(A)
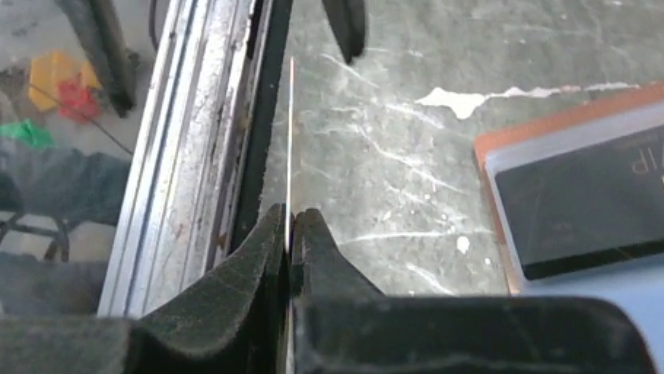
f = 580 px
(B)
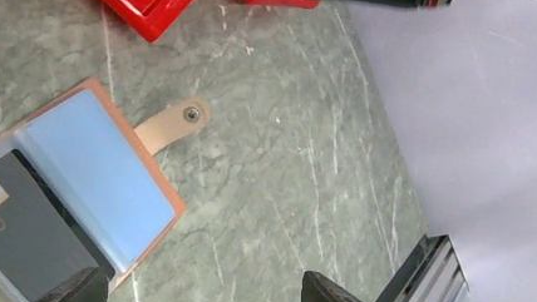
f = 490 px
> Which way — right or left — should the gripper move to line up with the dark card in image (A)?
right
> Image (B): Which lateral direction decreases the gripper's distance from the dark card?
left
